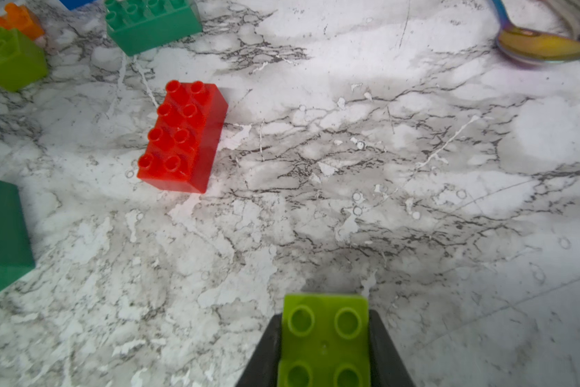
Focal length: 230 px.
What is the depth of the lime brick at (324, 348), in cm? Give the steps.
Real span ≈ 2.9 cm
Edge pixels: (281, 345), (368, 351)
Span in pixels = √((368 - 281)² + (351 - 345)²) = 87 px
Depth = focal length × real span / span in pixels = 230 × 2.9 / 87 = 7.7 cm
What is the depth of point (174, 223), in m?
0.131
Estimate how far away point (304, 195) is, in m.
0.131
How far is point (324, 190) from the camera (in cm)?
13.1
